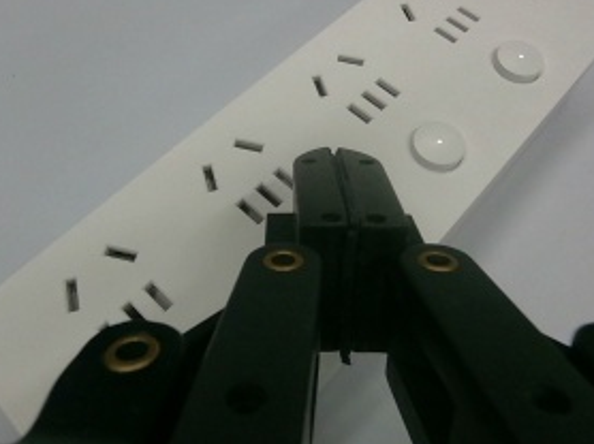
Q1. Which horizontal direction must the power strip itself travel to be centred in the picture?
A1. Left.

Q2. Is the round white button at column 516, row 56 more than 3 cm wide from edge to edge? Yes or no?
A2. No.

